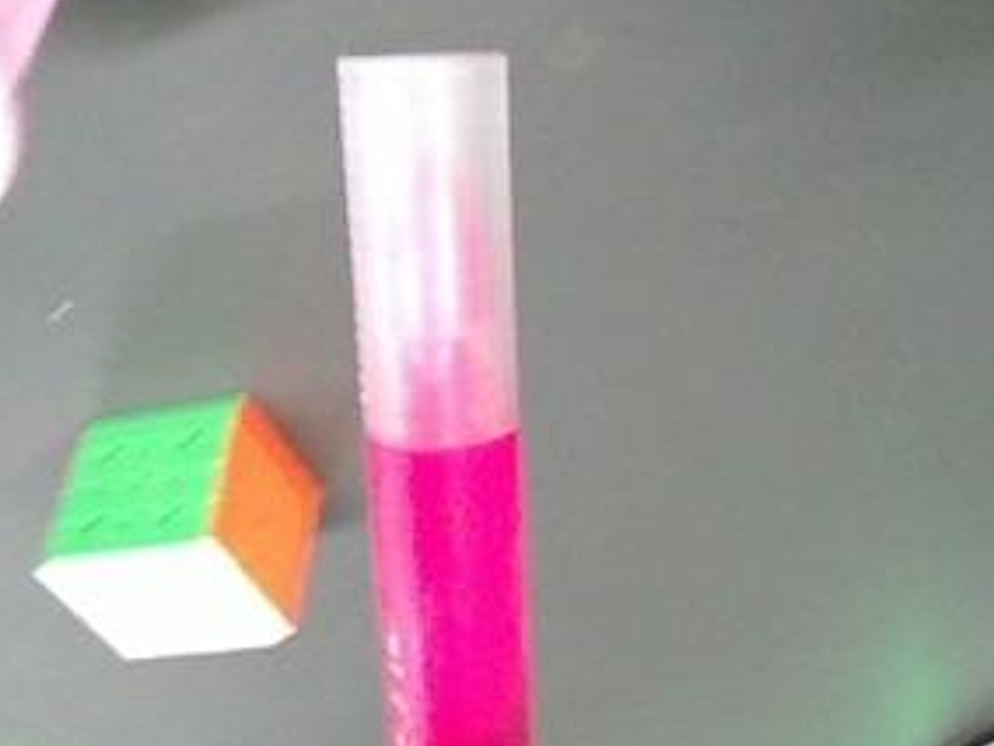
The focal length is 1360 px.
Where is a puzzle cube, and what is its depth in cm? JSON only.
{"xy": [180, 544], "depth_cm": 42.0}
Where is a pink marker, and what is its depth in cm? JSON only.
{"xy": [421, 117], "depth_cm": 12.1}
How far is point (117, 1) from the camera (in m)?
0.330
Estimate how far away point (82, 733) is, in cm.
67.2
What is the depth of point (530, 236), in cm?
38.5
